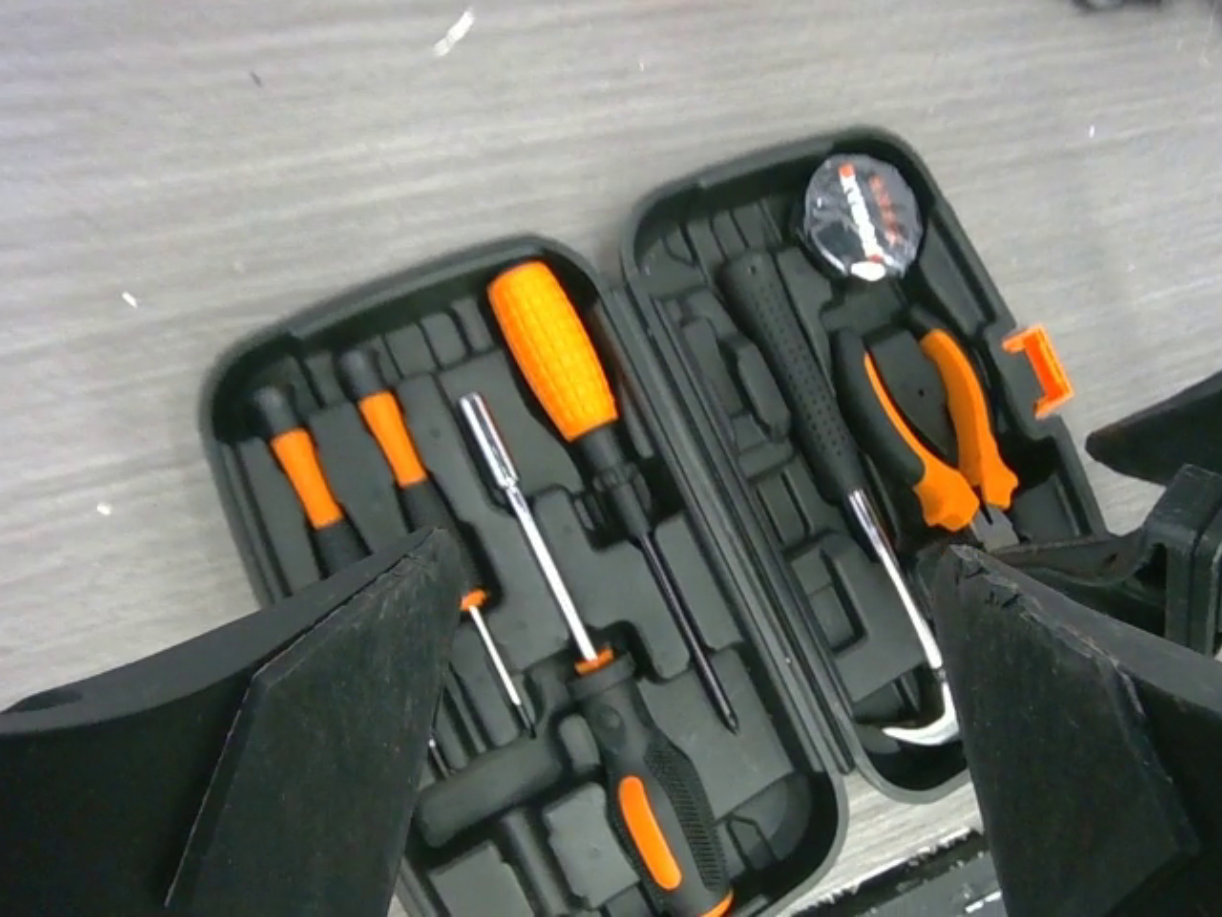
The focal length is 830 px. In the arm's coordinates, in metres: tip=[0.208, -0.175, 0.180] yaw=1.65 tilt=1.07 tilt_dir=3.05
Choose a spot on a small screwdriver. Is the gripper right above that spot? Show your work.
Small screwdriver: at (659, 807)
Going straight down, the gripper lands at: (577, 581)
Error right in the picture: about 0.028 m
Error up in the picture: about -0.074 m
Picture right, in the arm's axes = (cos(yaw), sin(yaw)) = (cos(1.65), sin(1.65)) = (-0.079, 0.997)
Picture up, in the arm's axes = (-sin(yaw), cos(yaw)) = (-0.997, -0.079)
Move = error right * picture right + error up * picture up = 0.028 * (-0.079, 0.997) + (-0.074) * (-0.997, -0.079) = (0.072, 0.034) m
Target = tip + move = (0.208, -0.175) + (0.072, 0.034) = (0.280, -0.141) m
Distance to move = sqrt(0.072^2 + 0.034^2) = 0.080 m
Lined up (within 0.02 m)? 0.080 >= 0.02, so no
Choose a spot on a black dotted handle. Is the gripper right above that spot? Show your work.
Black dotted handle: at (755, 287)
Going straight down, the gripper lands at: (577, 581)
Error right in the picture: about 0.067 m
Error up in the picture: about 0.116 m
Picture right, in the arm's axes = (cos(yaw), sin(yaw)) = (cos(1.65), sin(1.65)) = (-0.079, 0.997)
Picture up, in the arm's axes = (-sin(yaw), cos(yaw)) = (-0.997, -0.079)
Move = error right * picture right + error up * picture up = 0.067 * (-0.079, 0.997) + 0.116 * (-0.997, -0.079) = (-0.121, 0.058) m
Target = tip + move = (0.208, -0.175) + (-0.121, 0.058) = (0.087, -0.117) m
Distance to move = sqrt((-0.121)^2 + 0.058^2) = 0.134 m
Lined up (within 0.02 m)? 0.134 >= 0.02, so no
